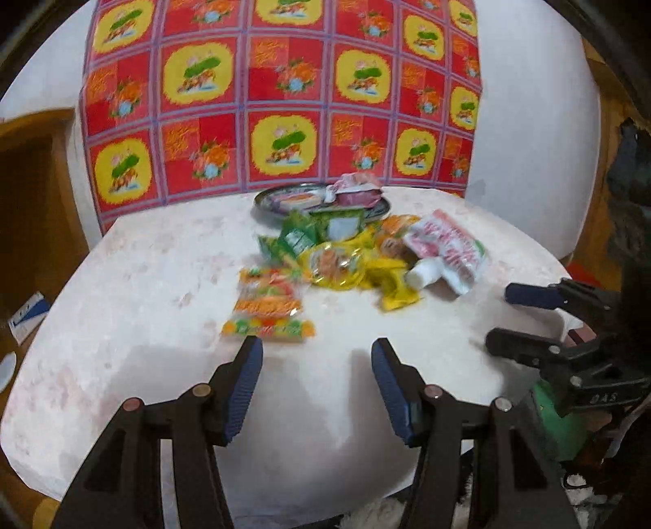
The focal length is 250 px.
<question>How far away from the viewer does point (232,114) sit?
Options: 0.530 meters | 0.329 meters</question>
<answer>0.329 meters</answer>
<question>What's the 3D distance the red-and-white spout pouch at (447,247) to the orange candy packet at (268,300)?
Options: 0.138 meters | 0.222 meters | 0.086 meters</question>
<answer>0.138 meters</answer>
<question>Which is at a greater distance from the camera, the red-and-white spout pouch at (447,247) or the pink packet at (358,196)?
Options: the red-and-white spout pouch | the pink packet</question>
<answer>the pink packet</answer>
<question>What distance separates the white marble table at (142,325) from the dark patterned plate at (263,202)?
Options: 0.215 meters | 0.100 meters | 0.999 meters | 0.463 meters</question>
<answer>0.215 meters</answer>
